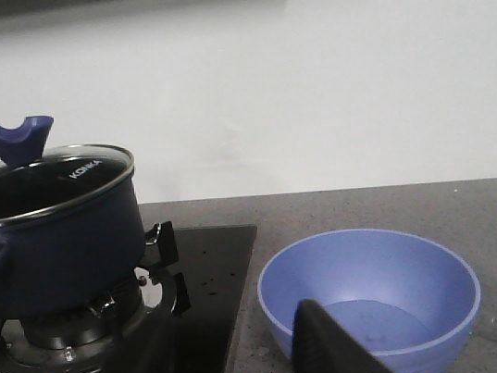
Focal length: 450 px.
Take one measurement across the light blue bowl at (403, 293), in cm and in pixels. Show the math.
Actual span ≈ 14.5 cm
Opposite edges: (261, 274), (472, 323)
Apparent span = √((472 - 261)² + (323 - 274)²) = 217 px
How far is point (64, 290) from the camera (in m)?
0.343
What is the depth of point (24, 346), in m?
0.401
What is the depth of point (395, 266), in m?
0.380
